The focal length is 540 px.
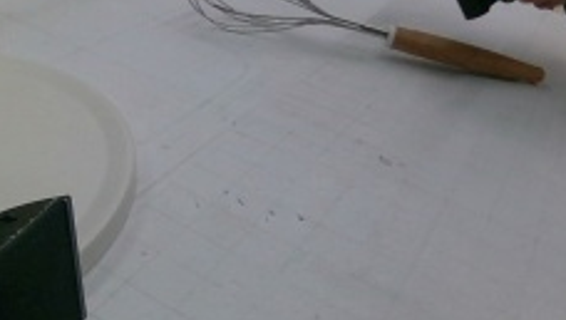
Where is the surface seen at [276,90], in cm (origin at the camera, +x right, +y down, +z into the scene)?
(-0.4, -4.5, 35.7)

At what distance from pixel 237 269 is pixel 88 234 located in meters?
0.062

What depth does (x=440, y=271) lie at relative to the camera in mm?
244

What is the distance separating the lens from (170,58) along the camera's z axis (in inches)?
14.57

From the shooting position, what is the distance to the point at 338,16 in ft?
1.575

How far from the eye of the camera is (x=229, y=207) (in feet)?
0.845

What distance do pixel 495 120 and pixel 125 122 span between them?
243 mm

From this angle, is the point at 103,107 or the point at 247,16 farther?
the point at 247,16

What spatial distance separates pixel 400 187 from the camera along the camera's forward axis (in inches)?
11.48

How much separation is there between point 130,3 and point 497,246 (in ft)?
1.078

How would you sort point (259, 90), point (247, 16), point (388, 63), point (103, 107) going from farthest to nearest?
point (247, 16)
point (388, 63)
point (259, 90)
point (103, 107)

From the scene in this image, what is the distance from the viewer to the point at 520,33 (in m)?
0.522

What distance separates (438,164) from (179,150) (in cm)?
14.8

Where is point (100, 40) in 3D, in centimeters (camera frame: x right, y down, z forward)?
(-12.5, -8.1, 37.5)

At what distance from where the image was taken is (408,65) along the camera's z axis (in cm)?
41.9

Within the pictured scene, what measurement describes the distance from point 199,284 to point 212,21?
0.879 ft

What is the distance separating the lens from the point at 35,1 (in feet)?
1.352

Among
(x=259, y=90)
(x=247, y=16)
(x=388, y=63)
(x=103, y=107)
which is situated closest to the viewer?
(x=103, y=107)

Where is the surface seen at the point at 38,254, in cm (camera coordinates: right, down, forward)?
(-3.7, 1.4, 8.1)

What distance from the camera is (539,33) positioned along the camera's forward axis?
1.743 ft

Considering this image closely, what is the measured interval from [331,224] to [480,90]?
20.8 cm

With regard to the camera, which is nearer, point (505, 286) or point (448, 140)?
point (505, 286)
